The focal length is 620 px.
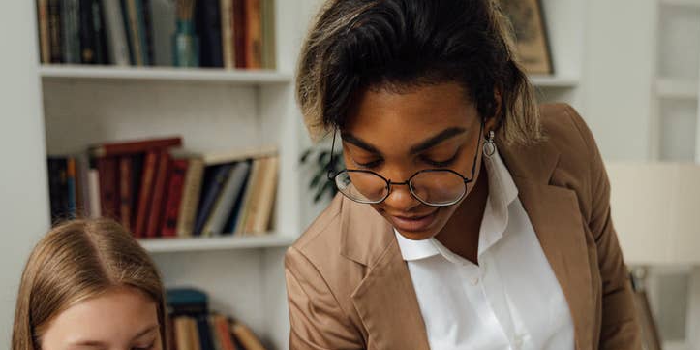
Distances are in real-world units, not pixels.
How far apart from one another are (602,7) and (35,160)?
1.76m

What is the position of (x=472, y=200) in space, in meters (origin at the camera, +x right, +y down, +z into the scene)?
(0.21, 0.04, 1.05)

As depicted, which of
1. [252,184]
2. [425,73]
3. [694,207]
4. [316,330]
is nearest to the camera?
[425,73]

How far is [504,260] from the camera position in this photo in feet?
3.38

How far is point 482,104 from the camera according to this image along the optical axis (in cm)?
80

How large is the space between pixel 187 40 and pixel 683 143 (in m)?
1.69

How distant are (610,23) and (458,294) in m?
1.42

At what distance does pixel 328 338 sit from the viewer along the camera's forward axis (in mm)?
953

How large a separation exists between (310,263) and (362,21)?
0.40 meters

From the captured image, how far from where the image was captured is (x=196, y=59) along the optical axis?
1845 mm

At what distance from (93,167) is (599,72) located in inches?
64.0

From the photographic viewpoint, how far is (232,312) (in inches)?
83.4

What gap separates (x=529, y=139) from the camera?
38.8 inches

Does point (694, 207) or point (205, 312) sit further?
point (205, 312)

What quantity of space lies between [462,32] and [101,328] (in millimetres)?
736

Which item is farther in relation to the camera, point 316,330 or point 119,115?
point 119,115

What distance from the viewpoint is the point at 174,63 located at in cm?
186

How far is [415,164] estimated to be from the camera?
2.52 ft

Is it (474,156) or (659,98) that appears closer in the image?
(474,156)

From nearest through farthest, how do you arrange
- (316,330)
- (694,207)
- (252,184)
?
(316,330), (694,207), (252,184)

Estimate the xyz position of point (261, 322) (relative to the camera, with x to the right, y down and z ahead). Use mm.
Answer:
(-303, 506, 2141)

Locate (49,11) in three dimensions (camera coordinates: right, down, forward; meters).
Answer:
(-0.79, -0.43, 1.64)

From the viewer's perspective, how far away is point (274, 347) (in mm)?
2060
